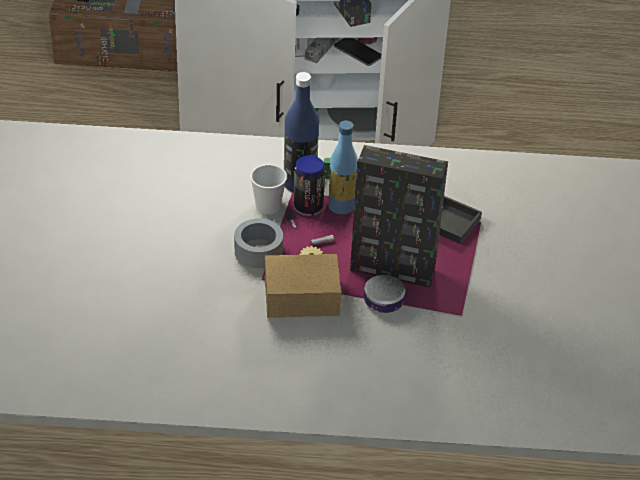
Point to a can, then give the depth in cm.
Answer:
(384, 294), 308.1 cm

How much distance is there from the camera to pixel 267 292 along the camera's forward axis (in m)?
3.026

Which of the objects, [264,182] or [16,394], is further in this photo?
[264,182]

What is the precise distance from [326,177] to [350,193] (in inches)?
5.46

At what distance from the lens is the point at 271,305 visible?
3.045 metres

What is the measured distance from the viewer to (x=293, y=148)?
10.712ft

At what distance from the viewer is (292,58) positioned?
4342 mm

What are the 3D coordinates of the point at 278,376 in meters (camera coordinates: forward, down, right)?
(2.959, 0.272, -0.083)

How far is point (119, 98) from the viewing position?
4988 mm

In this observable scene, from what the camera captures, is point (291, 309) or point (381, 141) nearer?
point (291, 309)

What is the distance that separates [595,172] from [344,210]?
1.996ft

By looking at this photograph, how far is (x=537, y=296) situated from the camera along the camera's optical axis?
10.319ft

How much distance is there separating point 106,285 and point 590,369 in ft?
3.335

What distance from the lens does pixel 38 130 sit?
11.435 feet

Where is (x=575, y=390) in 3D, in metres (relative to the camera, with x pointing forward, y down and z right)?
(2.959, 0.300, 0.509)

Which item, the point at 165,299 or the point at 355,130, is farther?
the point at 355,130

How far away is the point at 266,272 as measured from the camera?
306.7 cm

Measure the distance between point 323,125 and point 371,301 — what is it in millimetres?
1898
